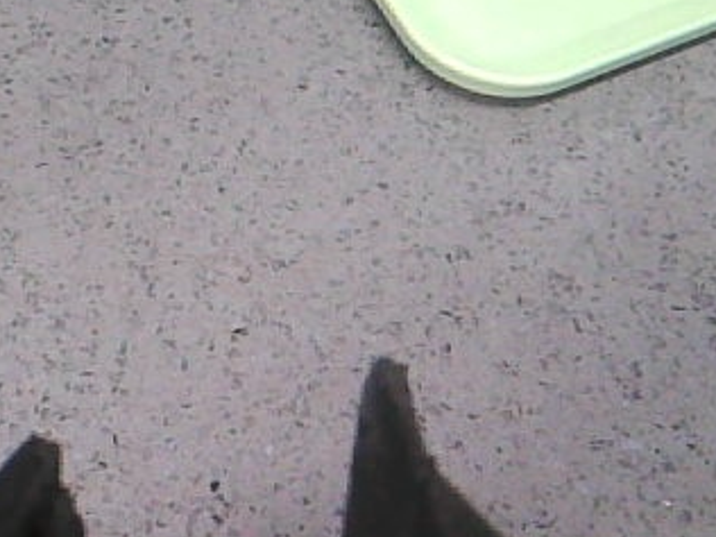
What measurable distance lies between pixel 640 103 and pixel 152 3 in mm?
148

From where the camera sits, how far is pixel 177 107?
12.47 inches

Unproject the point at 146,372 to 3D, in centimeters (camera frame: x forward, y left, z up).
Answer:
(27.6, 5.3, -2.6)

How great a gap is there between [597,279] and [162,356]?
11.9cm

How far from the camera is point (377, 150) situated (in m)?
0.319

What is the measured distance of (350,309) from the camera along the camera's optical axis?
293 mm

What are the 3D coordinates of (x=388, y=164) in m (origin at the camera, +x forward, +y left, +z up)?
(0.317, -0.008, 0.030)

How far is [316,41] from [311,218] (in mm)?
63

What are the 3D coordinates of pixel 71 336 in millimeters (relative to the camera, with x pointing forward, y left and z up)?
(278, 73, -17)

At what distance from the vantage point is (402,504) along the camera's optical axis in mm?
114

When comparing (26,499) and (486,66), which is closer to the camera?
(26,499)

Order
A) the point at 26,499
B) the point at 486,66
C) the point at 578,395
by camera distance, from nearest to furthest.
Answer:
the point at 26,499, the point at 578,395, the point at 486,66

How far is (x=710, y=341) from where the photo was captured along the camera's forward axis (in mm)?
304

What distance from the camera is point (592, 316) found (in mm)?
302

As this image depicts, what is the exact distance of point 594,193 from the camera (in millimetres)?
322

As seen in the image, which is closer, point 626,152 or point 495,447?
point 495,447

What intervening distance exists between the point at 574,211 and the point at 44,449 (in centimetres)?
23.0

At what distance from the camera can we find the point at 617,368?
0.970 feet

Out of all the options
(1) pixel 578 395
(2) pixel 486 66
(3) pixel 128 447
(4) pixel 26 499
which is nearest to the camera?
(4) pixel 26 499

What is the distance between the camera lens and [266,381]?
0.280 m

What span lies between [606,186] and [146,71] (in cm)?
13.6

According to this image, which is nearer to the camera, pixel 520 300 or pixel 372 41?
pixel 520 300

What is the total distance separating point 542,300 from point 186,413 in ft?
0.326
